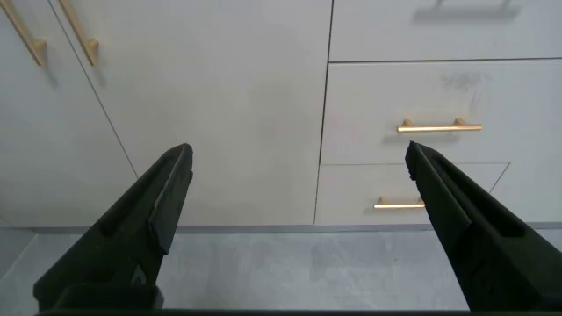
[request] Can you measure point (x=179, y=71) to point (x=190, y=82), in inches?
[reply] 1 in
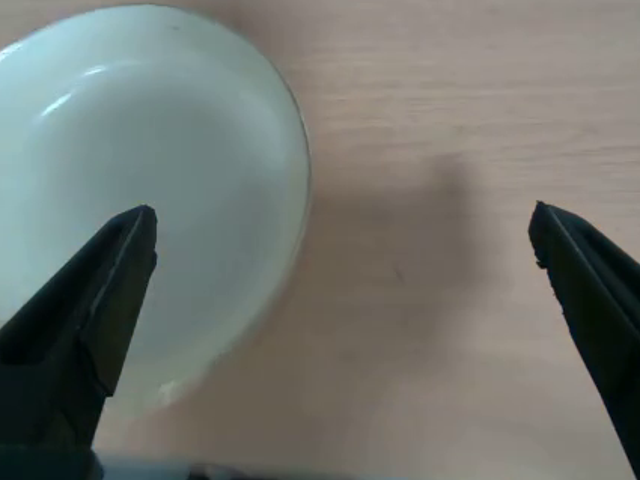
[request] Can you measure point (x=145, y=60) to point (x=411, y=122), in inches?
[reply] 4 in
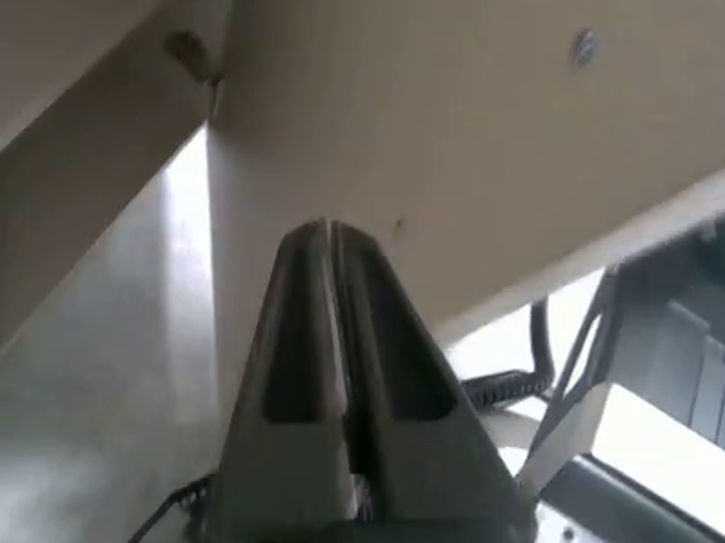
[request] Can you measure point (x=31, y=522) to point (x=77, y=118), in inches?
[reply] 18 in
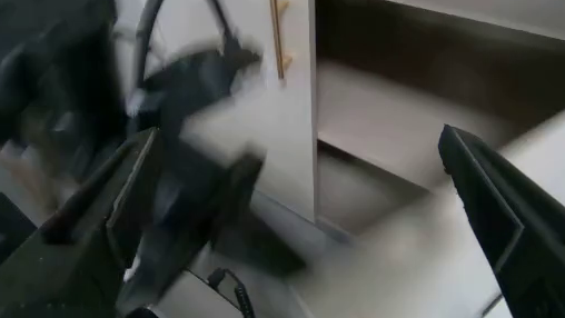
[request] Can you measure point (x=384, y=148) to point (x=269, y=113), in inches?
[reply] 9 in
